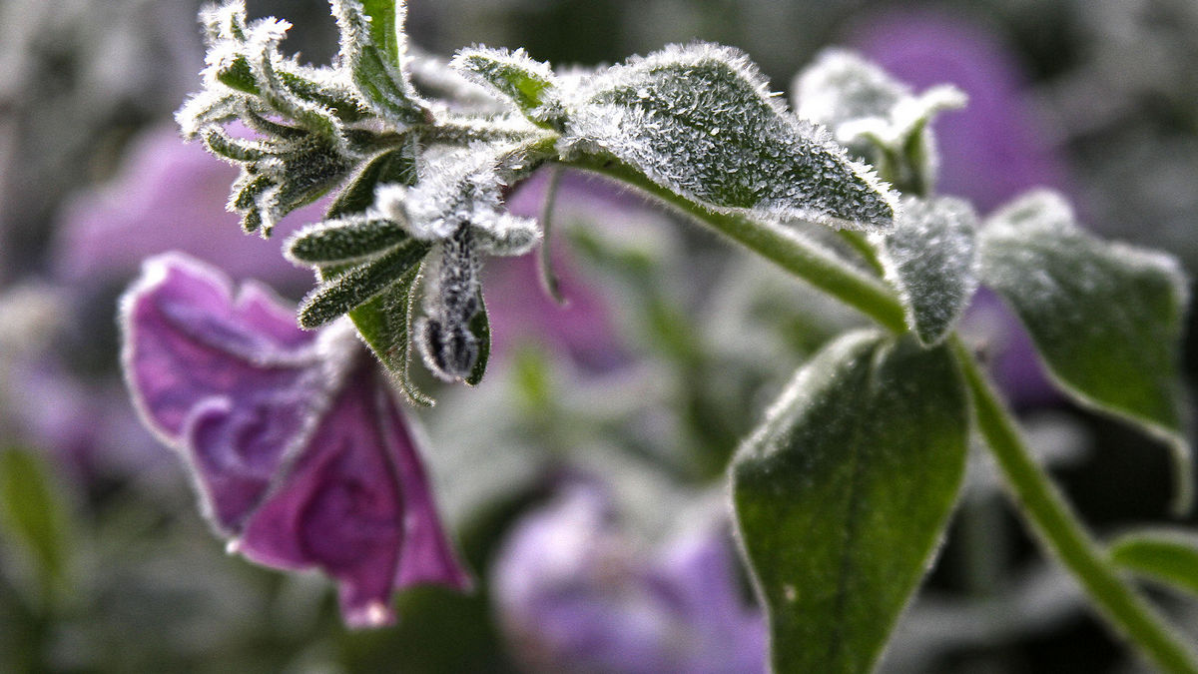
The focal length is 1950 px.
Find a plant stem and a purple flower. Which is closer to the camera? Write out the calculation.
Plant stem: at (775, 248), depth ≈ 16.7 cm
Purple flower: at (284, 434), depth ≈ 19.0 cm
Depths: 16.7 < 19.0
Closer to the camera: plant stem
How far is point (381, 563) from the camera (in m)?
0.187
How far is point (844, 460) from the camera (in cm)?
16.6
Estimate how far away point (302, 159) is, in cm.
15.2
